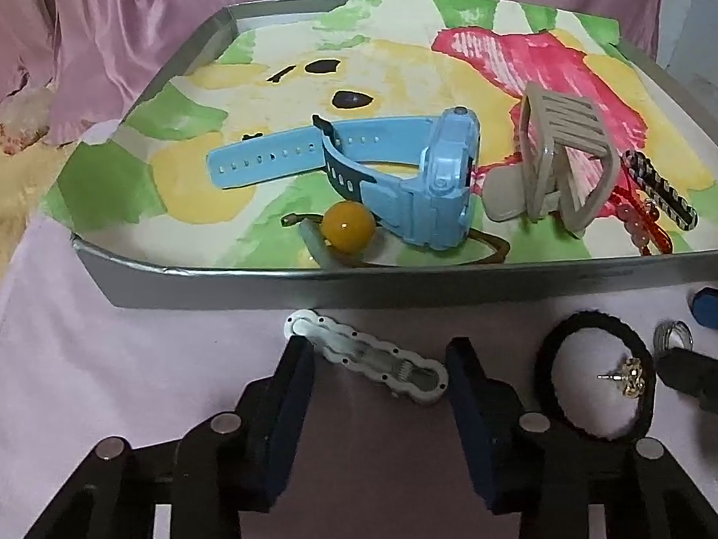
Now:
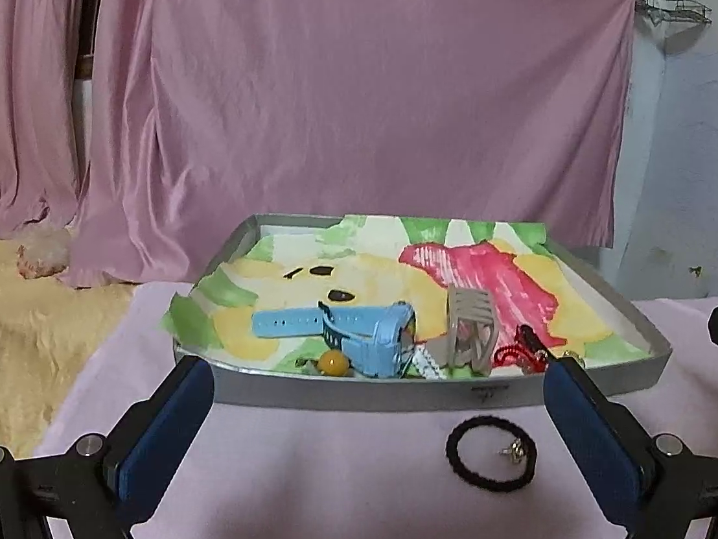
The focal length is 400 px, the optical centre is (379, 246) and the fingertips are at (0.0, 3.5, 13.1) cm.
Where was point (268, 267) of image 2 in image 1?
[246, 71]
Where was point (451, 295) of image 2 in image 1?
[535, 100]
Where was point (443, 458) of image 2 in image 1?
[530, 389]
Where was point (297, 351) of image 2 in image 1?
[284, 198]
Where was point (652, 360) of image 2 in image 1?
out of view
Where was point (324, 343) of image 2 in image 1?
[330, 185]
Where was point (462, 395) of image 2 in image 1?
[567, 278]
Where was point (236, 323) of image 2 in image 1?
[189, 165]
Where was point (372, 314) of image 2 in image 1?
[406, 130]
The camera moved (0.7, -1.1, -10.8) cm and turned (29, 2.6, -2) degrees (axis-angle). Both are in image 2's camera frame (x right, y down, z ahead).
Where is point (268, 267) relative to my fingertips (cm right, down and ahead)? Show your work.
Same point in image 1: (246, 71)
Lens distortion: too large to triangulate
Depth by eye ≈ 36.5 cm
Right of the camera ≈ -10.4 cm
Down from the camera ≈ 1.9 cm
From the fingertips = (right, down, depth) − fingertips = (-10.4, 1.9, 36.5) − (0.0, 3.5, 13.1) = (-10.4, -1.6, 23.4) cm
Would closing now pinch that exact spot? no
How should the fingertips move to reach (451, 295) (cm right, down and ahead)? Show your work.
Same point in image 1: (535, 100)
Lens distortion: too large to triangulate
Depth by eye ≈ 25.4 cm
Right of the camera = (x − centre x) × depth ÷ focal length = (451 − 379) × 25.4 ÷ 400 = 4.6 cm
Down from the camera = (y − centre y) × depth ÷ focal length = (295 − 246) × 25.4 ÷ 400 = 3.1 cm
From the fingertips = (right, down, depth) − fingertips = (4.6, 3.1, 25.4) − (0.0, 3.5, 13.1) = (4.6, -0.4, 12.3) cm
Would closing now pinch that exact spot? no
